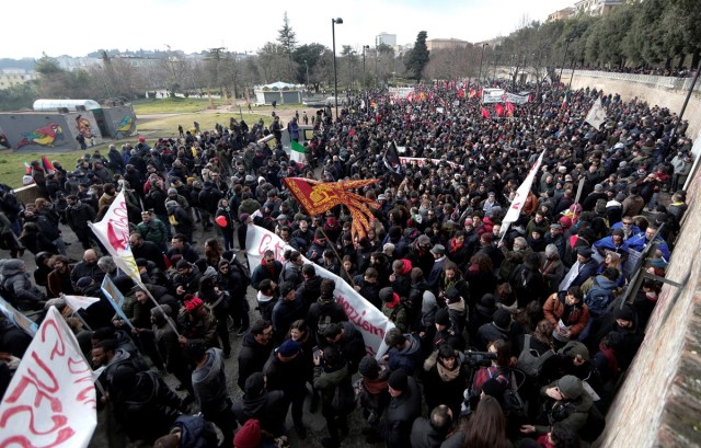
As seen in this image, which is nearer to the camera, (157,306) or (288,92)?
(157,306)

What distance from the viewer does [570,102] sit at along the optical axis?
3172cm

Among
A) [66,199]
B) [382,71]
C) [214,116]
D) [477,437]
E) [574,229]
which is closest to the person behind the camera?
[477,437]

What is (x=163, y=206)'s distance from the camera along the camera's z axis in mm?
9555

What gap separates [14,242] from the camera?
896cm

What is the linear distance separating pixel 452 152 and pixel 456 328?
11.4 meters

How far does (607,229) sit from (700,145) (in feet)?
24.5

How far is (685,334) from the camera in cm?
227

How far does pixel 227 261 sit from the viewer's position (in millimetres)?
5812

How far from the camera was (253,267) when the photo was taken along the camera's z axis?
703cm

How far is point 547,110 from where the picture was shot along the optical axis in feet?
88.9

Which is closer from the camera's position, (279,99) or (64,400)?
(64,400)

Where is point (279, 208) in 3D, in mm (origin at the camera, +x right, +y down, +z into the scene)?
(-1687, -366, 8500)

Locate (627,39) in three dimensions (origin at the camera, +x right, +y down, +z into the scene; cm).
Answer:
(2865, -1906, 3688)

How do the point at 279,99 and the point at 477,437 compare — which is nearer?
the point at 477,437

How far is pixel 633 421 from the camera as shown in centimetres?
254

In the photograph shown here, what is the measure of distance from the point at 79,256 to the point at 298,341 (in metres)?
8.63

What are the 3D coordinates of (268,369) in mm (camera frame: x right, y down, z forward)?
(-864, 1542, 3770)

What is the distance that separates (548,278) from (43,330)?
610 centimetres

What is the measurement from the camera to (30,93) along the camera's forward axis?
5700cm

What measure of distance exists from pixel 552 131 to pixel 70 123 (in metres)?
31.5

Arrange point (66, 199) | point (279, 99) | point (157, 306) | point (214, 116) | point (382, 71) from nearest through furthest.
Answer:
point (157, 306)
point (66, 199)
point (214, 116)
point (279, 99)
point (382, 71)

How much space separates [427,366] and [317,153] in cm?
1555
